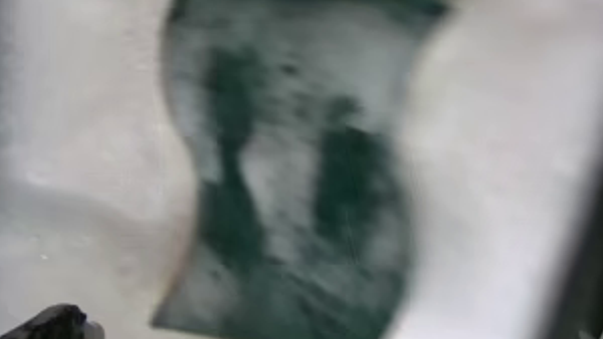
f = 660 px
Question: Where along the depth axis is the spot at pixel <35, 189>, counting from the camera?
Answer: Around 21.2 centimetres

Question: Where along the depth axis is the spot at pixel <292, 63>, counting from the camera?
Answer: Around 17.2 centimetres

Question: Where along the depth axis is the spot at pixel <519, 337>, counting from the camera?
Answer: Around 20.0 centimetres

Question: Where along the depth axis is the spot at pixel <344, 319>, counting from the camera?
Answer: Around 19.5 centimetres

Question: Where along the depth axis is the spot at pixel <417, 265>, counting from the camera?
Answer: Around 19.0 centimetres

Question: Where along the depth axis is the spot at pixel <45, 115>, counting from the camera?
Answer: Around 20.3 centimetres

